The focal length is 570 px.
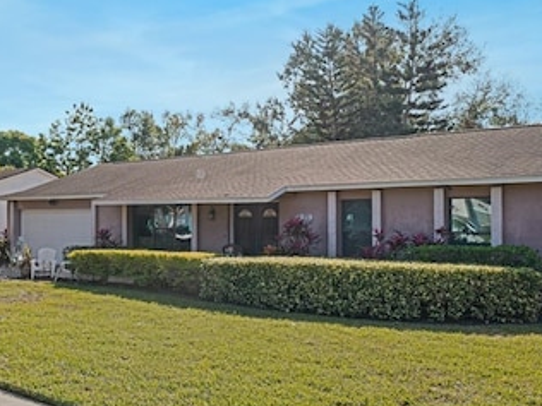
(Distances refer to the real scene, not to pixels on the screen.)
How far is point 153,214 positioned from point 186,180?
148cm

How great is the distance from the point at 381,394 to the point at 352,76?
33.9m

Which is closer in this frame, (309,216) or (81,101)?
(309,216)

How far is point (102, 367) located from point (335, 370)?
2.68m

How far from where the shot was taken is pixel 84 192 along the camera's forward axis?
18.2 meters

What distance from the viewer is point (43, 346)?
7.27 m

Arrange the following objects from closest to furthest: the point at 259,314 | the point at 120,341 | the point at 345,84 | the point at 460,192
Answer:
the point at 120,341
the point at 259,314
the point at 460,192
the point at 345,84

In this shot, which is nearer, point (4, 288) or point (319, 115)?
point (4, 288)

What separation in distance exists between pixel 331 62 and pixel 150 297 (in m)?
29.4

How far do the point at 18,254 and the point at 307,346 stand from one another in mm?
12567

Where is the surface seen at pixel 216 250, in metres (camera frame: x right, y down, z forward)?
(-1.58, 1.37, 16.11)

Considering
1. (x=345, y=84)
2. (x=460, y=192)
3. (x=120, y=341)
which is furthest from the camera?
(x=345, y=84)

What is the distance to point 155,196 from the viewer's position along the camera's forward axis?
52.5 feet

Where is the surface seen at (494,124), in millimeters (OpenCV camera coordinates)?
(13502, -4828, 37614)

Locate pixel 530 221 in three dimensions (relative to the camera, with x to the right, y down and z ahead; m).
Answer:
(5.07, 0.39, 12.21)

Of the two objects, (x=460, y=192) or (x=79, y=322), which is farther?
(x=460, y=192)

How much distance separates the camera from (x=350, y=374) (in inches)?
253

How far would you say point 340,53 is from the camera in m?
38.4

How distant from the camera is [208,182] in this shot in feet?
54.9

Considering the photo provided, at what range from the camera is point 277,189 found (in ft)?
46.9

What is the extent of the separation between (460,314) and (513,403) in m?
4.49

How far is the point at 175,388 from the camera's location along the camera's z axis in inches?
225

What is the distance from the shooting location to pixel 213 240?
16.2 meters
